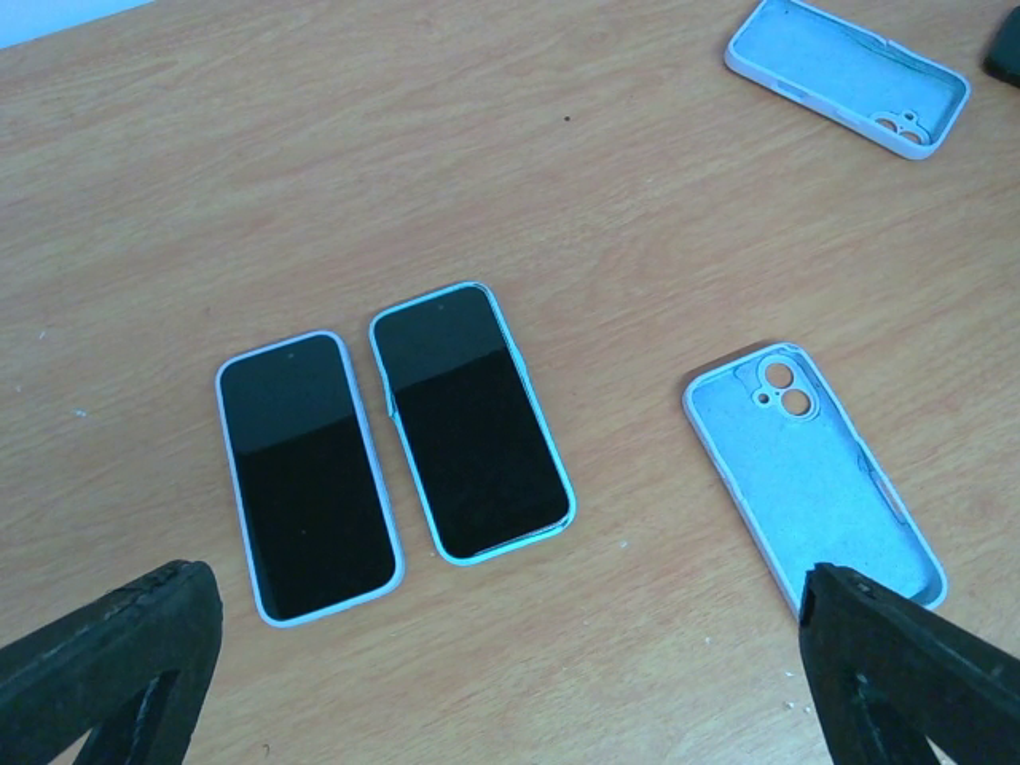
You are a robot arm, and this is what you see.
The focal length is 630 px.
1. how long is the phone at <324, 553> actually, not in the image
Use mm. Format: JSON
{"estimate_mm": 151}
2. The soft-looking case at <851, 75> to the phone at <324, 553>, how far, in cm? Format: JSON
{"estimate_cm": 45.6}
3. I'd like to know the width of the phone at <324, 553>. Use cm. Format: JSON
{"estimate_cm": 7.6}
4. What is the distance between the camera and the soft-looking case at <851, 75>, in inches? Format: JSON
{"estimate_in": 16.6}
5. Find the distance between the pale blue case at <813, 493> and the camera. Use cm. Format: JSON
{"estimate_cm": 33.1}
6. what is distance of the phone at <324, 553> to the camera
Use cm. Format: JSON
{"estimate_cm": 31.6}
